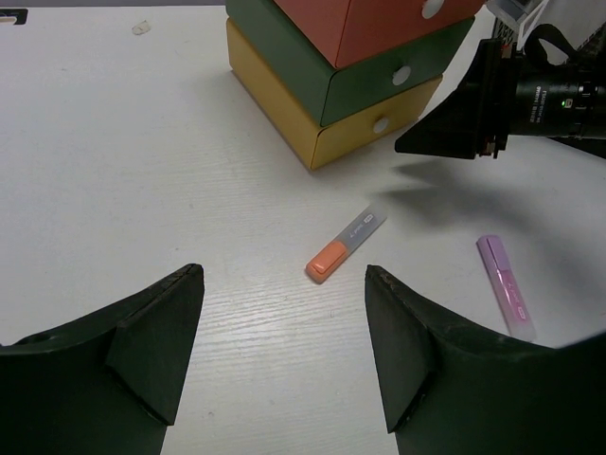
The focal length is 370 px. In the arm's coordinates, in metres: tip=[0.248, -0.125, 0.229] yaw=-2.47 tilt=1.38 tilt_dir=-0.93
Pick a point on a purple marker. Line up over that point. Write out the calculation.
Purple marker: at (490, 246)
Spot straight below the gripper: (259, 362)
Error right in the picture ≈ 0.249 m
Error up in the picture ≈ 0.123 m
Picture right, in the arm's axes = (cos(yaw), sin(yaw)) = (cos(-2.47), sin(-2.47)) = (-0.783, -0.622)
Picture up, in the arm's axes = (-sin(yaw), cos(yaw)) = (0.622, -0.783)
Move = error right · picture right + error up · picture up = 0.249 · (-0.783, -0.622) + 0.123 · (0.622, -0.783) = (-0.118, -0.251) m
Goal = tip + move = (0.248, -0.125) + (-0.118, -0.251) = (0.130, -0.376) m
Distance to move = √((-0.118)² + (-0.251)²) = 0.277 m
Already lined up (within 0.02 m)? 0.277 ≥ 0.02, so no
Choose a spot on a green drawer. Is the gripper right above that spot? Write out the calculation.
Green drawer: at (331, 94)
Spot straight below the gripper: (259, 362)
Error right in the picture ≈ 0.050 m
Error up in the picture ≈ 0.214 m
Picture right, in the arm's axes = (cos(yaw), sin(yaw)) = (cos(-2.47), sin(-2.47)) = (-0.783, -0.622)
Picture up, in the arm's axes = (-sin(yaw), cos(yaw)) = (0.622, -0.783)
Move = error right · picture right + error up · picture up = 0.050 · (-0.783, -0.622) + 0.214 · (0.622, -0.783) = (0.094, -0.199) m
Goal = tip + move = (0.248, -0.125) + (0.094, -0.199) = (0.342, -0.324) m
Distance to move = √(0.094² + (-0.199)²) = 0.220 m
Lined up (within 0.02 m)? 0.220 ≥ 0.02, so no
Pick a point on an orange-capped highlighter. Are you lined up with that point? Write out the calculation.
Orange-capped highlighter: at (320, 267)
Spot straight below the gripper: (259, 362)
Error right in the picture ≈ 0.057 m
Error up in the picture ≈ 0.089 m
Picture right, in the arm's axes = (cos(yaw), sin(yaw)) = (cos(-2.47), sin(-2.47)) = (-0.783, -0.622)
Picture up, in the arm's axes = (-sin(yaw), cos(yaw)) = (0.622, -0.783)
Move = error right · picture right + error up · picture up = 0.057 · (-0.783, -0.622) + 0.089 · (0.622, -0.783) = (0.011, -0.105) m
Goal = tip + move = (0.248, -0.125) + (0.011, -0.105) = (0.259, -0.230) m
Distance to move = √(0.011² + (-0.105)²) = 0.106 m
Lined up (within 0.02 m)? 0.106 ≥ 0.02, so no
